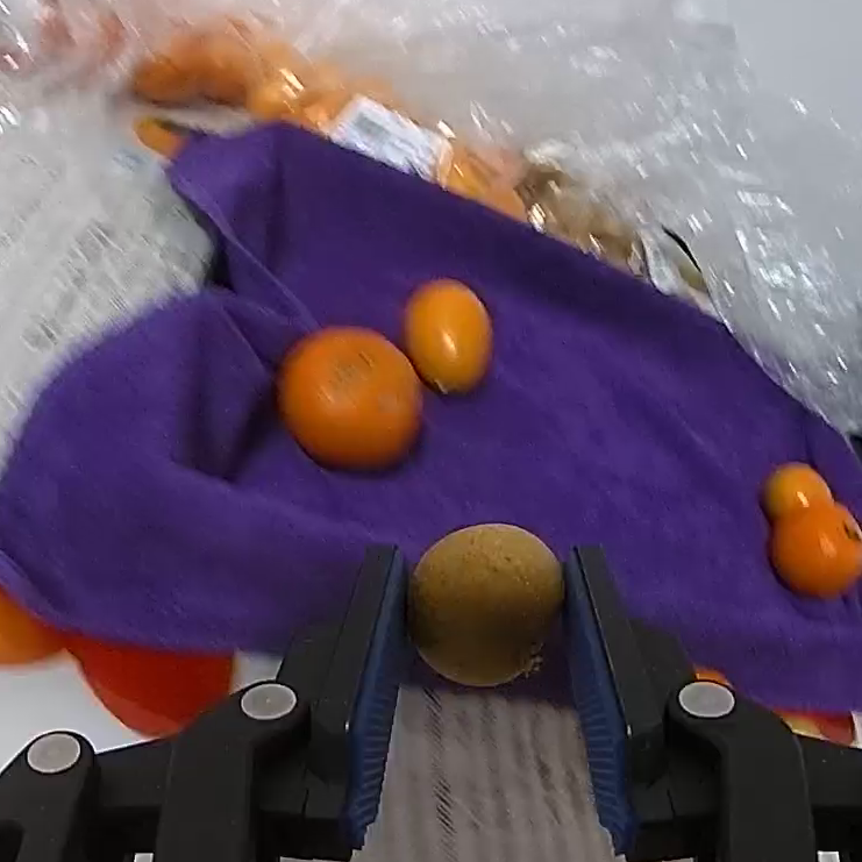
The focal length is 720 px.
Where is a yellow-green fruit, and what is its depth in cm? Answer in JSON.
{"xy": [484, 591], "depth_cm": 10.7}
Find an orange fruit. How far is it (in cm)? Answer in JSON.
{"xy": [349, 397], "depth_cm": 19.4}
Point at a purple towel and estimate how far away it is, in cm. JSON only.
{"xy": [155, 507], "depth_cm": 13.5}
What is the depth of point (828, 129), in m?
0.355
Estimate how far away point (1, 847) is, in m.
0.050
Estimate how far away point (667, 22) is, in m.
0.432
